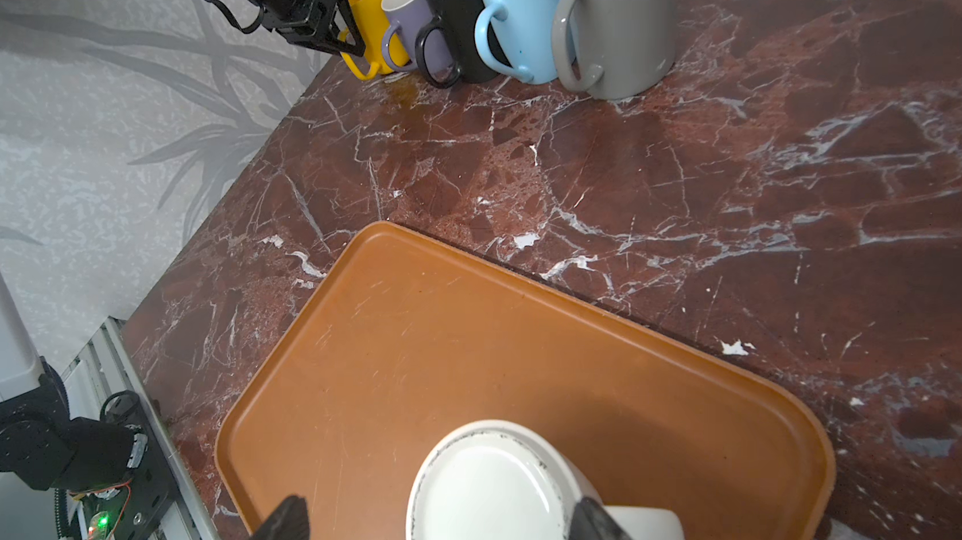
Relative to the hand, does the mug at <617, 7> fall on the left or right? The lateral correction needed for the mug at <617, 7> is to the right.
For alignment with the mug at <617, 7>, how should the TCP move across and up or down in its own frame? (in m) The in-plane displacement from the gripper axis to the mug at <617, 7> amounts to 0.139 metres to the right and 0.135 metres up.
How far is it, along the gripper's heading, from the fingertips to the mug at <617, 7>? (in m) The approach depth from the fingertips to the mug at <617, 7> is about 0.277 metres.
